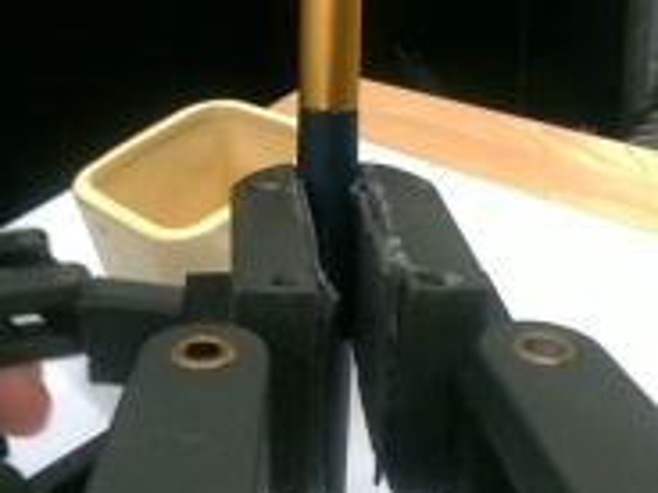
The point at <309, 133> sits 8.9 centimetres from the camera.
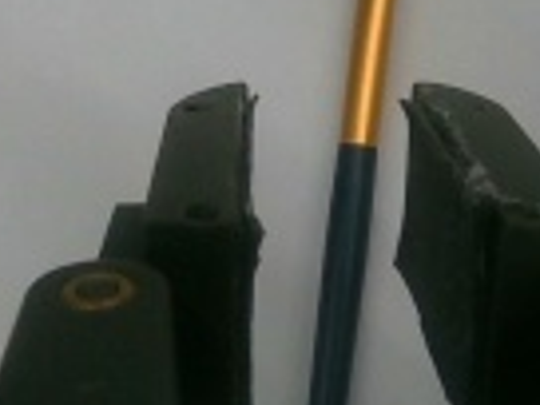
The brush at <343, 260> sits 16.1 centimetres from the camera.
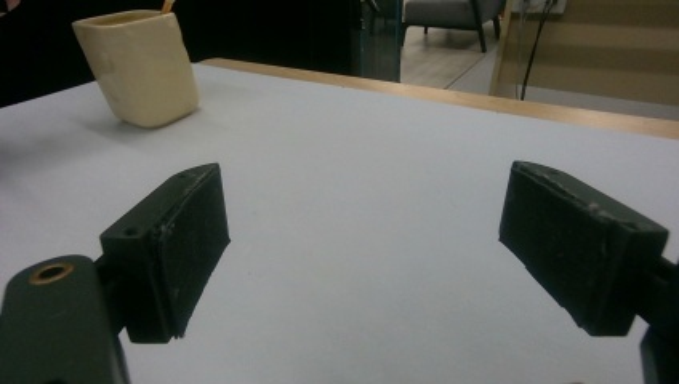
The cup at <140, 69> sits 35.9 centimetres from the camera.
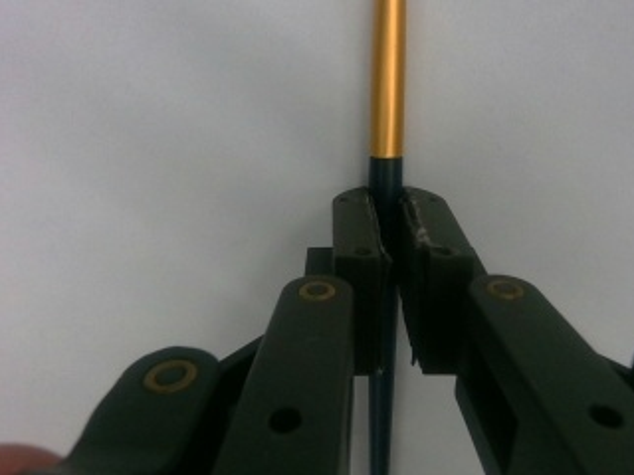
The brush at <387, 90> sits 9.1 centimetres from the camera.
